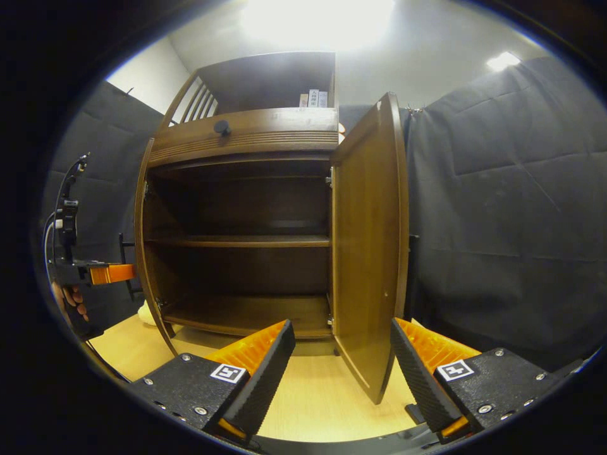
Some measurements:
Along the camera's viewing axis, the shoe cabinet located at x=239, y=189 is 731 millimetres out.
The z-distance from the camera to the spot at x=229, y=129 is 411 millimetres.
The direct distance between the spot at x=242, y=268 and the shoe cabinet located at x=239, y=189 works out to 338 millimetres.
From the camera, the spot at x=470, y=286 is more distant than the spot at x=284, y=136 by 134 millimetres.
The distance between the camera and the spot at x=442, y=317 comes out to 658 millimetres.
